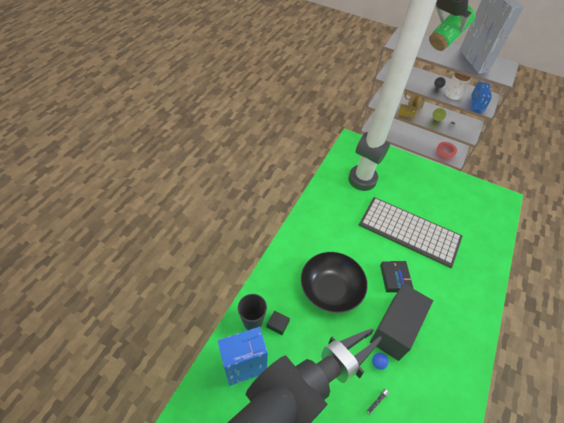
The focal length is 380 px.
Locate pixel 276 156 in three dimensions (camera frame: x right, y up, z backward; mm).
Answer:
(-42, 385, -2692)

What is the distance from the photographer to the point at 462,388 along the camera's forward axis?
94.2 cm

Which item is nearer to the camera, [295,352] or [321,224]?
[295,352]

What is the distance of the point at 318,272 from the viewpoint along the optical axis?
1.103 m

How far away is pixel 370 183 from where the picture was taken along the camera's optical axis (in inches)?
50.50

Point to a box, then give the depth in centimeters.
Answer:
(402, 321), 93.3 centimeters

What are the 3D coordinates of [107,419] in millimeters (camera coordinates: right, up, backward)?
(-770, -916, -1685)

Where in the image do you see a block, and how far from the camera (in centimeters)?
[278,323], 99.0 centimeters

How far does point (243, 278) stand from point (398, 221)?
44.47 inches

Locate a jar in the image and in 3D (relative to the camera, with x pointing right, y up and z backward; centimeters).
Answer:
(449, 31), at (54.6, 58.7, -124.5)

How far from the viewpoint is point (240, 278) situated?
2.121 metres

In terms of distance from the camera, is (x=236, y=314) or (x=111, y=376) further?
(x=111, y=376)

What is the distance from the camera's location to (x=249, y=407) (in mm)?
569

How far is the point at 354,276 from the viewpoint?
108.8cm

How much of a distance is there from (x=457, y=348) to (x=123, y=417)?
1461 mm

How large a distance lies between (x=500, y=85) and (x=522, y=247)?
108.3 centimetres

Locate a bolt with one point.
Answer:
(378, 400)

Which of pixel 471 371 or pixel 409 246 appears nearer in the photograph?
pixel 471 371

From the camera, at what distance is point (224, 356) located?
0.800 meters

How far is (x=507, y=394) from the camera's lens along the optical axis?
182.1cm

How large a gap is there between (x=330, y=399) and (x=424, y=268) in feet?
1.554
